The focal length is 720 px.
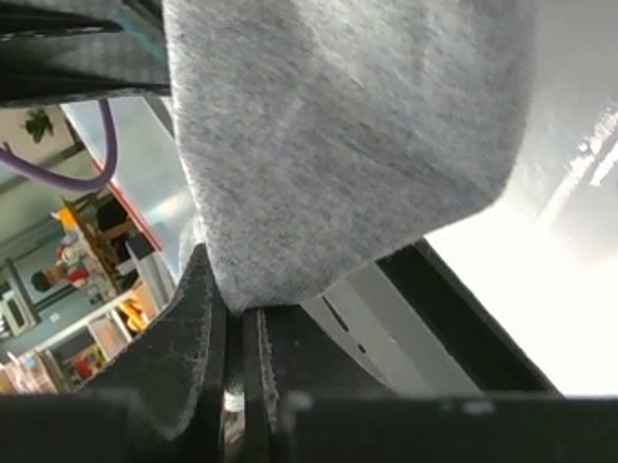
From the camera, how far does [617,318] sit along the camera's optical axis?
0.149m

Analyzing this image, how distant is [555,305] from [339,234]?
6.8 cm

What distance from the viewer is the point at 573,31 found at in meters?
0.115

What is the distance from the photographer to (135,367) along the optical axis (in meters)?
0.085

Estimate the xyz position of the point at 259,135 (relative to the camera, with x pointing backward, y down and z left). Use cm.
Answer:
(-12.1, -1.7, 0.9)

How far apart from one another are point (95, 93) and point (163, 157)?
262 millimetres

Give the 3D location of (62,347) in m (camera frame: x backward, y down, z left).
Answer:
(-3.495, 0.569, 1.218)

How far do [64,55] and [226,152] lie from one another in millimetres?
121

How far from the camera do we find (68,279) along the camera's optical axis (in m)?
4.720

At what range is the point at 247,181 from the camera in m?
0.121

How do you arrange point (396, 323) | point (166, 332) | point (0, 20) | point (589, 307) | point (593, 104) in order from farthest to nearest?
point (396, 323)
point (0, 20)
point (589, 307)
point (593, 104)
point (166, 332)

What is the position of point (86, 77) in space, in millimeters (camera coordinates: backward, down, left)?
(-222, -50, 72)

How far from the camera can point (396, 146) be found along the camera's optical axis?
0.395 feet

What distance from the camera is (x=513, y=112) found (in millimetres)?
111

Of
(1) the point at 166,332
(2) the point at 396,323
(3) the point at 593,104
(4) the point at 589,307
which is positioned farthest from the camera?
(2) the point at 396,323

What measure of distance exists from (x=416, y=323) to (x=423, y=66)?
0.142 m

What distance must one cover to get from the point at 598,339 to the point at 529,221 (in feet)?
0.096

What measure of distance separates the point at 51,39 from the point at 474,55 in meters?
0.154

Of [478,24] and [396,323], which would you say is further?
[396,323]

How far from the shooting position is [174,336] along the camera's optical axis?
3.77 inches

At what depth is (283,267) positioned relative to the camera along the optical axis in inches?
4.72

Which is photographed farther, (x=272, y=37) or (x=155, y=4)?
(x=155, y=4)

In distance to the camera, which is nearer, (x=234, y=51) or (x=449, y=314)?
(x=234, y=51)
